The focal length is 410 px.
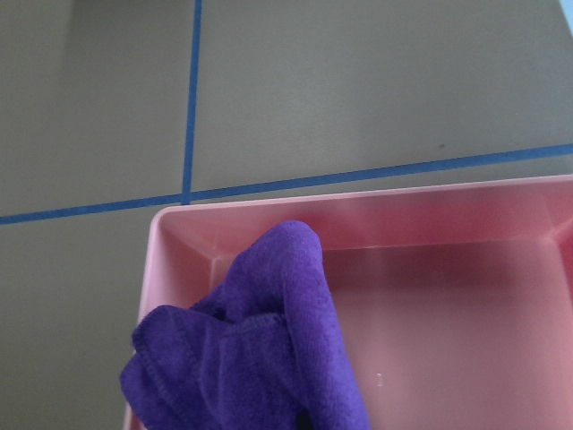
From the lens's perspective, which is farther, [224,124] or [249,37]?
[249,37]

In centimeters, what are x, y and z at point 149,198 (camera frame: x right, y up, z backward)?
(-14.9, 1.6, -44.5)

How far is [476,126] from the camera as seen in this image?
15.70 inches

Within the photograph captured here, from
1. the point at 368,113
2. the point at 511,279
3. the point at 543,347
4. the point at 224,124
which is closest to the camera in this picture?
the point at 543,347

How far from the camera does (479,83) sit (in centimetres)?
41.5

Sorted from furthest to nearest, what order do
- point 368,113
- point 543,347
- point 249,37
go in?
point 249,37 → point 368,113 → point 543,347

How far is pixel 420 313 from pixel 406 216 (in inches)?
3.52

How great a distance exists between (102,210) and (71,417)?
0.670 ft

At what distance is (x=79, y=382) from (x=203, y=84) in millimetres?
339

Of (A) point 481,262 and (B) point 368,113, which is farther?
(B) point 368,113

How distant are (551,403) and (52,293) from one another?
46.0 cm

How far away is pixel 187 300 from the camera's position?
345 mm

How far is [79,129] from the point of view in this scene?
50.0cm

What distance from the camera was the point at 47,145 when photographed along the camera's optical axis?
50.2cm

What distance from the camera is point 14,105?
0.539 meters

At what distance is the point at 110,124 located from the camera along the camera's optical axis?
49.4cm

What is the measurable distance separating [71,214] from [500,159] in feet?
1.463

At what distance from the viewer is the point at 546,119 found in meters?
0.387

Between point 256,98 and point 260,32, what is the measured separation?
0.095 metres

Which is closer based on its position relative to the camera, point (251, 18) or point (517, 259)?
point (517, 259)

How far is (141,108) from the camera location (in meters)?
0.492

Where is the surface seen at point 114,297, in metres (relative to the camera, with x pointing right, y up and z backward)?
(-0.173, -0.084, -0.412)

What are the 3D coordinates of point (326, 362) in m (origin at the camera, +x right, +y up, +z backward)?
(0.013, -0.051, -0.142)
